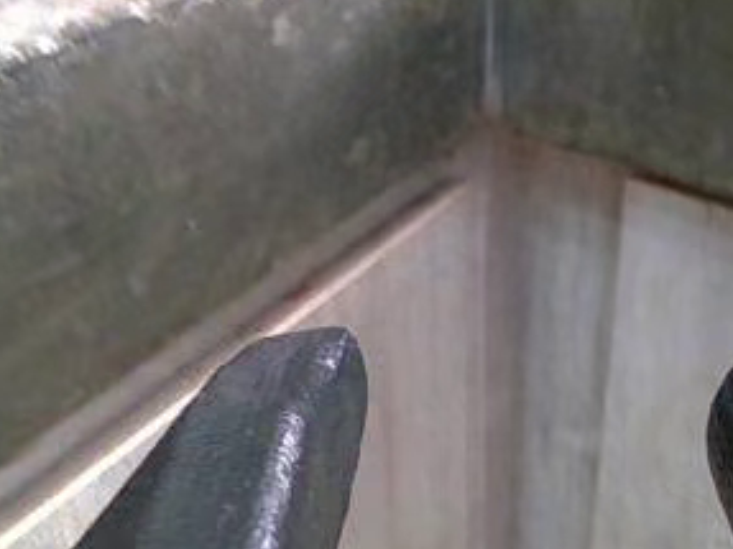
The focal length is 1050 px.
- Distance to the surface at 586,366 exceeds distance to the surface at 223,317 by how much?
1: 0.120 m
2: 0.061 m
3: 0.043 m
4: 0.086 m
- 1
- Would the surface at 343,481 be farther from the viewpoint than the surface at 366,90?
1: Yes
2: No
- 2
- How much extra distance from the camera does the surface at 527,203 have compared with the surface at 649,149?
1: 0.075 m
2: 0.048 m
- 2
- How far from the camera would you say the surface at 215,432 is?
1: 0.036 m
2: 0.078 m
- 2
